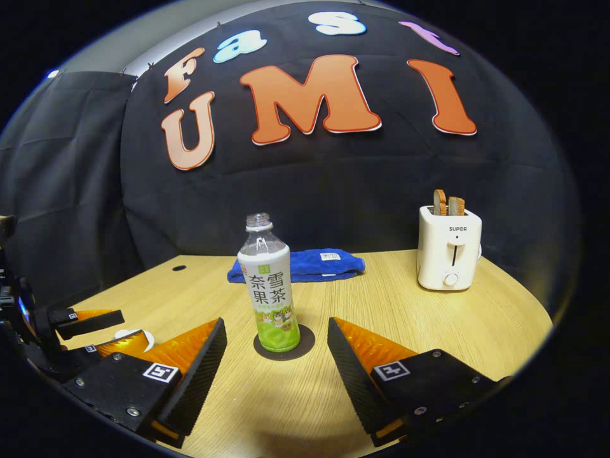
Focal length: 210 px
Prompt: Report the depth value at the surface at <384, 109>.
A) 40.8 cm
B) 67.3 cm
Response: A)

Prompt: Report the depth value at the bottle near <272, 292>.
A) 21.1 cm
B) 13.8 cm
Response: A)

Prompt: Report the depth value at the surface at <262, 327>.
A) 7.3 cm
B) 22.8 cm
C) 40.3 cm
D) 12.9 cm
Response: B)

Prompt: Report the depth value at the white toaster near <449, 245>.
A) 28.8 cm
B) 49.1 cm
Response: A)

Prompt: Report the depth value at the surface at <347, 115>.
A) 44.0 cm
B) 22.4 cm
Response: A)

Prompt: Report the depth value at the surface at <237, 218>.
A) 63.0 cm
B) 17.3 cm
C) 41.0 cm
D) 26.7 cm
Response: A)

